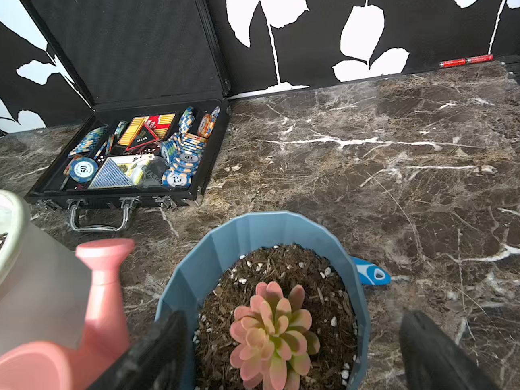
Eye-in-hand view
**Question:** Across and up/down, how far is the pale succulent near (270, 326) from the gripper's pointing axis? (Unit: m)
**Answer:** Move 0.014m to the left and 0.082m down.

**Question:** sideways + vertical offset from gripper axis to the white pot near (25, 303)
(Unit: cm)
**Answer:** Shift 22.6cm to the left and 11.2cm down.

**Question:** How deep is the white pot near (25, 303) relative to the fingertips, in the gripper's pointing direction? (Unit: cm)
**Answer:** Approximately 9.4cm.

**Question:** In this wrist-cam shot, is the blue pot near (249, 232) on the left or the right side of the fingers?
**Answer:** I'm going with left.

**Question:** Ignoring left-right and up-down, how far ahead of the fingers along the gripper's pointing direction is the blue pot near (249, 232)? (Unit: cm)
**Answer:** Around 11.4cm to go.

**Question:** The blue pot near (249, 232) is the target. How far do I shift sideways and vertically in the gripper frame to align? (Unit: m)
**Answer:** You'd move 0.034m to the left and 0.057m down.

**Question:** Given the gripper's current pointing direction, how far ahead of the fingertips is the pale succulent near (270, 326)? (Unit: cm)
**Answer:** Something like 5.5cm.

